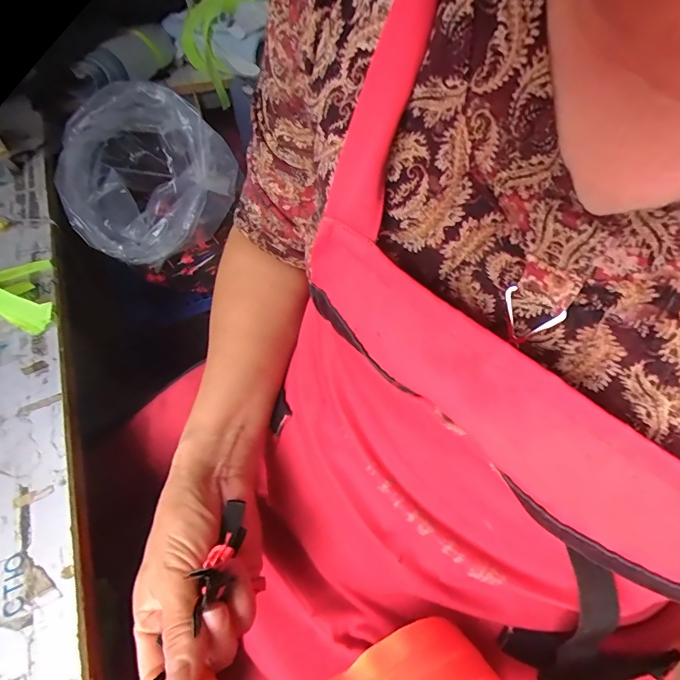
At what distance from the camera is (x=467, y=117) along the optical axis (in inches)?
6.32

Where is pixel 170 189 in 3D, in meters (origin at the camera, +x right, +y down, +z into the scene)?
(-0.249, -0.221, 0.599)

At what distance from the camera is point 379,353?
0.19 m

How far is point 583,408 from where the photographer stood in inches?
5.61

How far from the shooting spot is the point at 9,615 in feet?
0.92

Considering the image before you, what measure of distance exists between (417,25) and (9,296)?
0.50 metres

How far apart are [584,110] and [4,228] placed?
0.71 metres

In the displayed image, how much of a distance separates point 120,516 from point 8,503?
0.395ft

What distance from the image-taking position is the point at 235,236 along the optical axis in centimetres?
36.9

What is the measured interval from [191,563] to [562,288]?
23.6 centimetres

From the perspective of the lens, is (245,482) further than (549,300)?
Yes

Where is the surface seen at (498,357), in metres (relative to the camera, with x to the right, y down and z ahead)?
(0.061, 0.007, 0.157)

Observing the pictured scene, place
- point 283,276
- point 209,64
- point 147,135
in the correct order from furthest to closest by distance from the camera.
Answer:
point 209,64 > point 147,135 > point 283,276

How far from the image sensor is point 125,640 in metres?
0.40

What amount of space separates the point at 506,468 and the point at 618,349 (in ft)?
0.21

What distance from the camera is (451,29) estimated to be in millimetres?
153

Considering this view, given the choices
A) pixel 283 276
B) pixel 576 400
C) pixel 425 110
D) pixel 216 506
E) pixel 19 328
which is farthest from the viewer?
pixel 19 328

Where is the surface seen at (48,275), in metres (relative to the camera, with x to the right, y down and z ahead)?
(-0.369, -0.082, 0.516)

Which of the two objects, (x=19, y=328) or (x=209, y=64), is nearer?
(x=19, y=328)

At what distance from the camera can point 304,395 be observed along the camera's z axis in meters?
0.30

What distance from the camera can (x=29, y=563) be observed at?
30.0 centimetres

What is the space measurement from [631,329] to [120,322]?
72.9 centimetres

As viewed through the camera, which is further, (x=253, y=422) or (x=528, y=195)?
(x=253, y=422)
